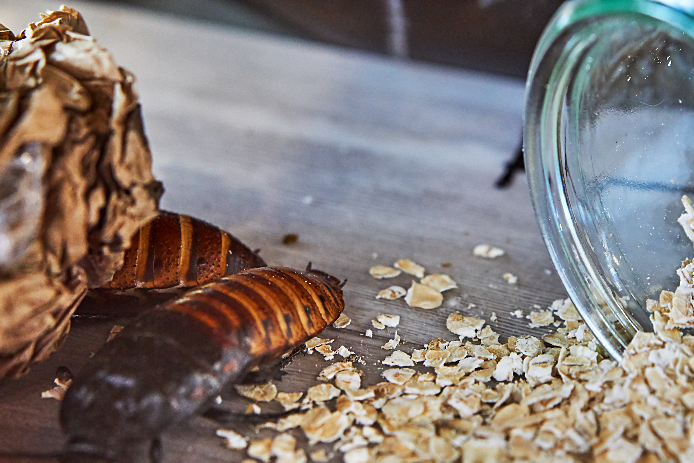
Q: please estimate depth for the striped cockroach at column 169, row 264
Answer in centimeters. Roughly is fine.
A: 18 centimetres
